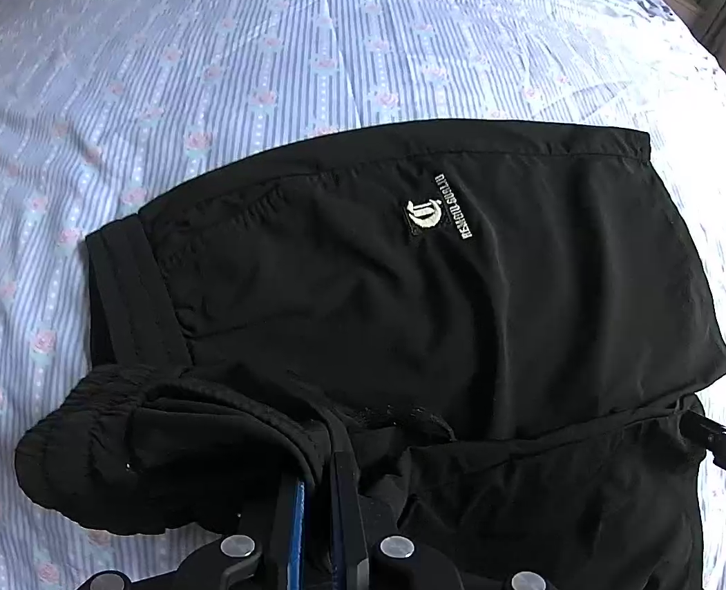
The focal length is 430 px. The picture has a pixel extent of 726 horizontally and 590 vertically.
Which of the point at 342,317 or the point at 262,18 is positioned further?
the point at 262,18

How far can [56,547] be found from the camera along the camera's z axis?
0.20 meters

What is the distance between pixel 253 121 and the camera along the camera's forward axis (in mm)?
337

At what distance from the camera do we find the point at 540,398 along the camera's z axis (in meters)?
0.26

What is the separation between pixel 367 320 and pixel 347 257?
1.83 inches

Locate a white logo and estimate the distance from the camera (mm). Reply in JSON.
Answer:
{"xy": [436, 217], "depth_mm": 305}

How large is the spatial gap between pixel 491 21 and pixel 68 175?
51.0 centimetres

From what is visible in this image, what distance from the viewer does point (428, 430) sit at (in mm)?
240

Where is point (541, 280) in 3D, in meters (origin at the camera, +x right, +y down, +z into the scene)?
(0.132, -0.014, 0.297)

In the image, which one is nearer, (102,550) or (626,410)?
(102,550)

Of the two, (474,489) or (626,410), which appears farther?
(626,410)

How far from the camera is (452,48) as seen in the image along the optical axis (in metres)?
0.41

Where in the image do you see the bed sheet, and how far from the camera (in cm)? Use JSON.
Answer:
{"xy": [322, 41], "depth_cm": 38.7}

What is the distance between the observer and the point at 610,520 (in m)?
0.21

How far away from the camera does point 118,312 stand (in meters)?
0.25

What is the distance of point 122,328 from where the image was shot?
0.806 ft

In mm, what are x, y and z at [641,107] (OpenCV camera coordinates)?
(369, -259, 432)

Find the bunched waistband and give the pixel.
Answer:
(128, 442)

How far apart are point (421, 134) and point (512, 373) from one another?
0.672 feet

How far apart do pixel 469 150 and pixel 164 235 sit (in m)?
0.25
